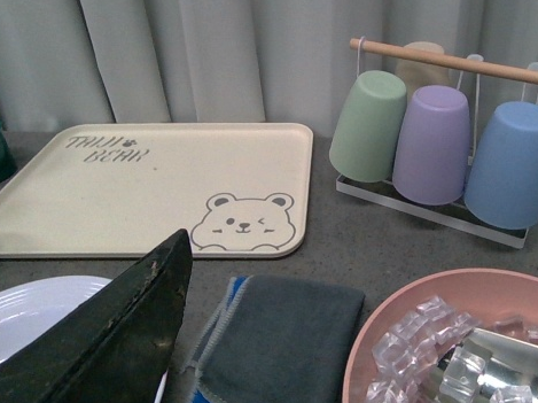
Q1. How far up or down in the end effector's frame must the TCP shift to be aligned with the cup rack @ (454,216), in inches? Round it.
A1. 10 inches down.

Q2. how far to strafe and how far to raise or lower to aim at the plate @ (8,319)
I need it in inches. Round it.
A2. 12 inches left, 11 inches down.

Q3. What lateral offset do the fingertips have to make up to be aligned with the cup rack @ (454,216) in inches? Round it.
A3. 5 inches right.

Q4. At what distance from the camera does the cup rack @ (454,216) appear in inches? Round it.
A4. Approximately 20 inches.

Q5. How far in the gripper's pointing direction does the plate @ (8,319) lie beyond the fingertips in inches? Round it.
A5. Approximately 8 inches.

